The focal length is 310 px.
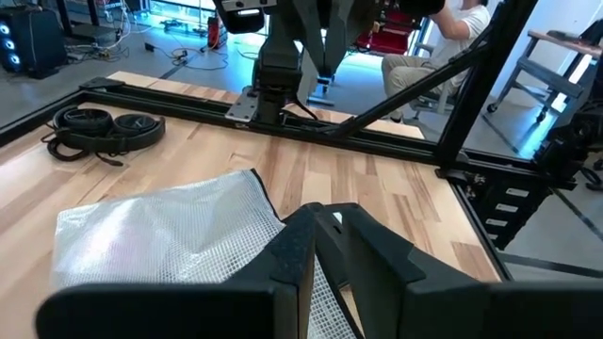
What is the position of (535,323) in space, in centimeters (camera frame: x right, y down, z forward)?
(2.7, 1.8, 3.5)

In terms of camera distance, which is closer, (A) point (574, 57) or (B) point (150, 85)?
(B) point (150, 85)

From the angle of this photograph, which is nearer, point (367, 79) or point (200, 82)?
point (200, 82)

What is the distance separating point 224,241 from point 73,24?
15.609ft

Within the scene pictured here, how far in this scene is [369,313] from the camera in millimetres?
78

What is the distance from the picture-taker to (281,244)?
2.95 inches

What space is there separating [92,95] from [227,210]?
0.412 metres

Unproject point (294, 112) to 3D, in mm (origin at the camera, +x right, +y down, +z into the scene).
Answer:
(-21, -136, 698)

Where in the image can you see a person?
(443, 39)

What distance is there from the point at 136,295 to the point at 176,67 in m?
3.734

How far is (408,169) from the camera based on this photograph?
59.5 cm

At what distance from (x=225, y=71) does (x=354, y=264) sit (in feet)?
12.096

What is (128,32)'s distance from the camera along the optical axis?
4.056 meters

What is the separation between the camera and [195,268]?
1.102 feet

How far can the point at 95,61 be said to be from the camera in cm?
316.1

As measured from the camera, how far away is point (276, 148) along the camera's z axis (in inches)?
22.75

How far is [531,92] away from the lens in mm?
3603

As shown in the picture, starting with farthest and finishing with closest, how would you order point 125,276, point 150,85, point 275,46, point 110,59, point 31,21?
point 110,59 → point 31,21 → point 150,85 → point 275,46 → point 125,276
